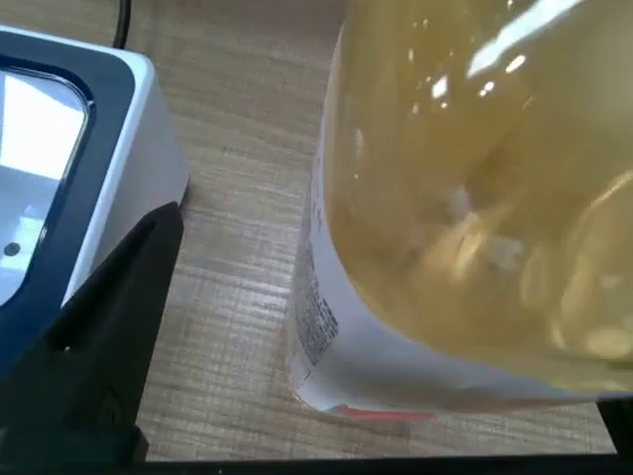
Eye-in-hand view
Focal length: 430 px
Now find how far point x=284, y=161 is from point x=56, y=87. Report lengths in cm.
9.8 cm

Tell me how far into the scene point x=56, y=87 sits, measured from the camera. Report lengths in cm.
12.1 cm

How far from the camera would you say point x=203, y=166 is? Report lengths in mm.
191 mm

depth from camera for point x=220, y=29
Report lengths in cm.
22.9 cm

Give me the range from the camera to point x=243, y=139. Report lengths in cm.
20.0 cm

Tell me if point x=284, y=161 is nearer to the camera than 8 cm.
no

